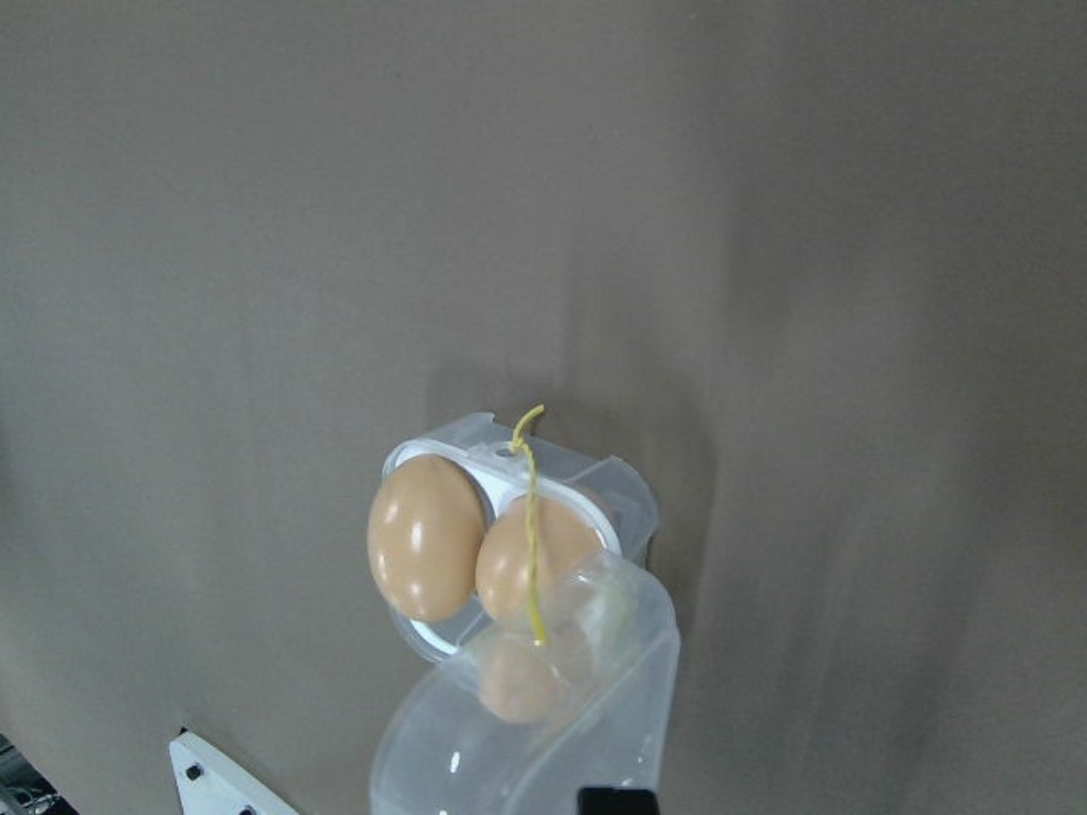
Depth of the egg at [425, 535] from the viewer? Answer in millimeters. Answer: 271 millimeters.
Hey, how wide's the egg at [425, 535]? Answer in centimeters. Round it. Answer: My estimate is 4 centimeters.
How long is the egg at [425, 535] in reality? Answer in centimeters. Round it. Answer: Maybe 6 centimeters.
